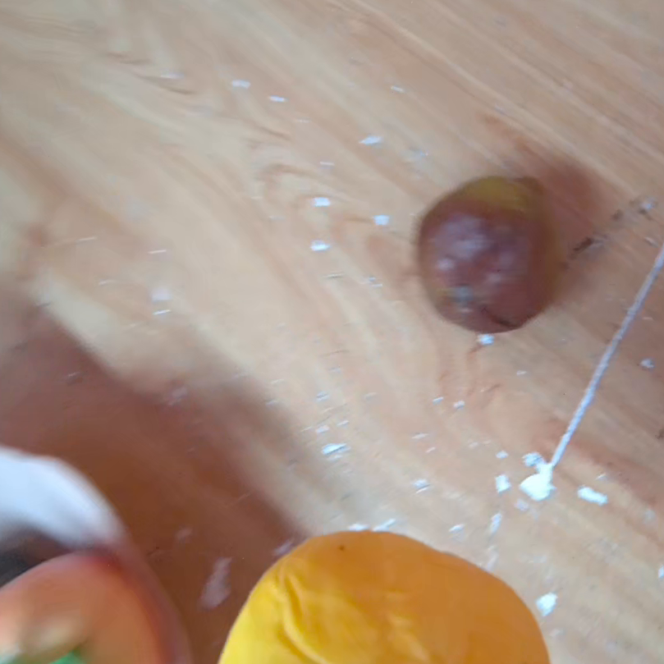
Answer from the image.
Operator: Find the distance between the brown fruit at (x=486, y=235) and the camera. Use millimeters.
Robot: Roughly 181 mm
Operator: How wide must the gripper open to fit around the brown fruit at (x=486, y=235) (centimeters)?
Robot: Roughly 4.6 cm
